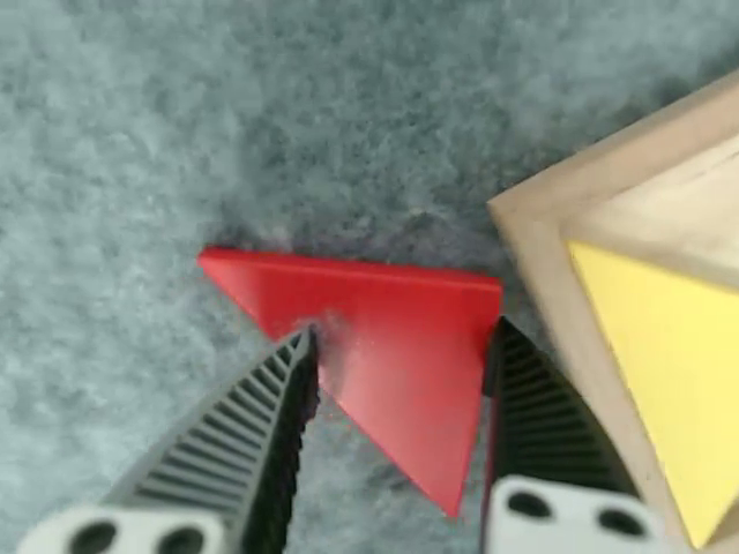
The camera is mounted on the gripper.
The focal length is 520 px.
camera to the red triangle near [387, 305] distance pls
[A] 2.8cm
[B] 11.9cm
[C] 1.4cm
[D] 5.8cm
[B] 11.9cm
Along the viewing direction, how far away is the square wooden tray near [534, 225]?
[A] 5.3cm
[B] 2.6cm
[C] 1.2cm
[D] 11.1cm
[D] 11.1cm
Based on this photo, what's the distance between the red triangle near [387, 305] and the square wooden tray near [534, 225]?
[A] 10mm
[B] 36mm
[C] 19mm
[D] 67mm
[B] 36mm
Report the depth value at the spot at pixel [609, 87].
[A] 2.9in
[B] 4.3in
[B] 4.3in
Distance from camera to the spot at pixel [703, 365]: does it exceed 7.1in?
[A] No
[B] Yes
[A] No
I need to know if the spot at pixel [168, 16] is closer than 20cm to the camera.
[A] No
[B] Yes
[B] Yes
